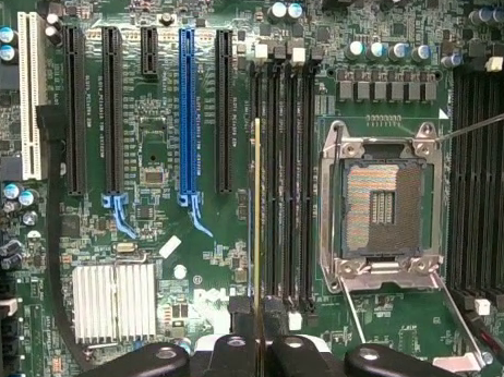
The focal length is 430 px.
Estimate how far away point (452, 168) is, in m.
0.260
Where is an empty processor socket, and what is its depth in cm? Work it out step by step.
Pixel: (382, 206)
Endpoints: (381, 138), (381, 284)
Apparent size = 284 - 138 = 146 px
True size ≈ 8.6 cm
Distance from the camera = focal length · true size / apparent size = 430 · 8.6 / 146 = 25.3 cm
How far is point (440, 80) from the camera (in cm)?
25.7
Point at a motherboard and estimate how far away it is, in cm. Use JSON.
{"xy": [153, 199], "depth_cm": 24.3}
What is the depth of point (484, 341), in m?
0.248
